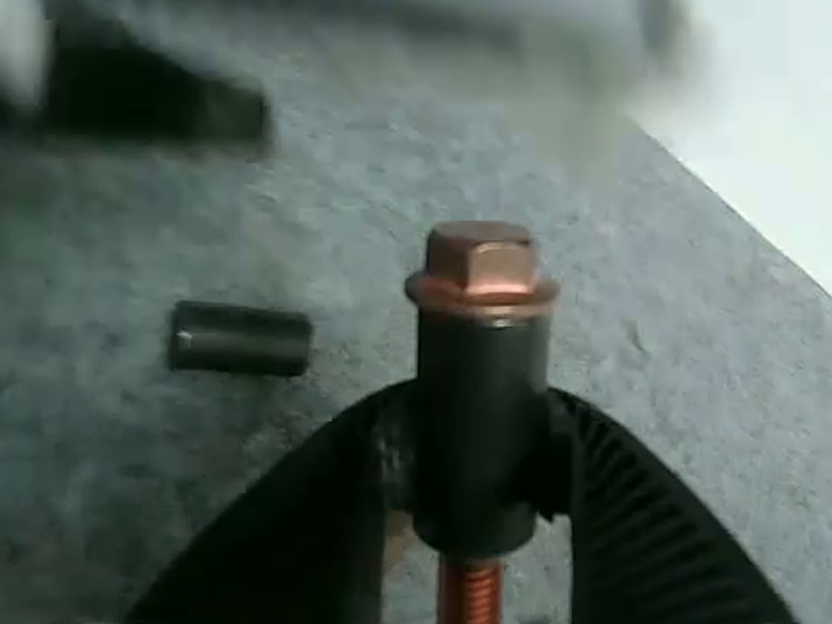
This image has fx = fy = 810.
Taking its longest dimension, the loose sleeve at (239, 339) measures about 34 millimetres.
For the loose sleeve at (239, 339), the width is 17 millimetres.
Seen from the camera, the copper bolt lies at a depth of 110 millimetres.
